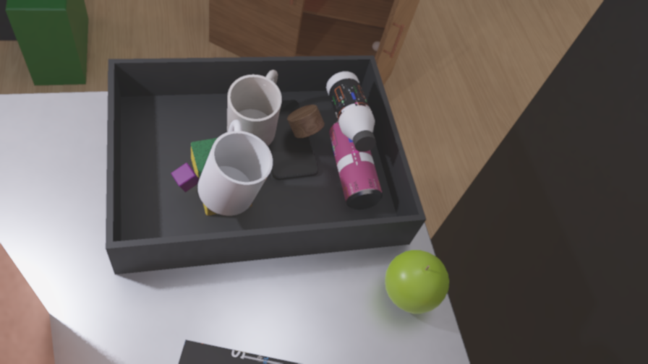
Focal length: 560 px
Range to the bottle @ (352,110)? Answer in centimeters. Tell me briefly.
77.6 centimeters from the camera.
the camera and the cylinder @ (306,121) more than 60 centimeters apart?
yes
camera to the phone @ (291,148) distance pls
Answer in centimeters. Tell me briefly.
Depth: 84.2 centimeters.
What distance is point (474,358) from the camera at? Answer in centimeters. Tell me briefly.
It's roughly 142.0 centimeters from the lens.
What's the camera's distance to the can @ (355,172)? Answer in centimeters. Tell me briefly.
78.6 centimeters.
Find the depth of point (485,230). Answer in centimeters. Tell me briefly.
Maybe 132.1 centimeters.
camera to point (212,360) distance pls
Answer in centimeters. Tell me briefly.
Maybe 65.5 centimeters.
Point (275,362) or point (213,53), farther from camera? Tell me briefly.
Point (213,53) lies farther out.
